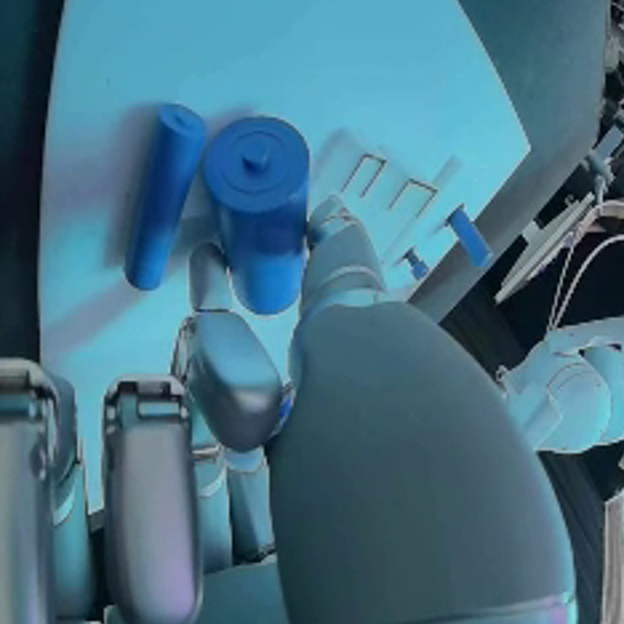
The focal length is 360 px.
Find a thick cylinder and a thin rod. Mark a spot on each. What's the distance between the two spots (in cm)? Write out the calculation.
Thick cylinder: at (262, 201), depth ≈ 10.3 cm
Thin rod: at (166, 196), depth ≈ 9.6 cm
Offset across the image ≈ 2.7 cm
Depth offset = 10.3 − 9.6 = 0.7 cm
Total distance = √(offset across the image² + depth offset²) = √(2.7² + 0.7²) = 2.8 cm
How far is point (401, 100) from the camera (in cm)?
14.4
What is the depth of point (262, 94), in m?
0.106
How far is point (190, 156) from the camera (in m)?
0.090
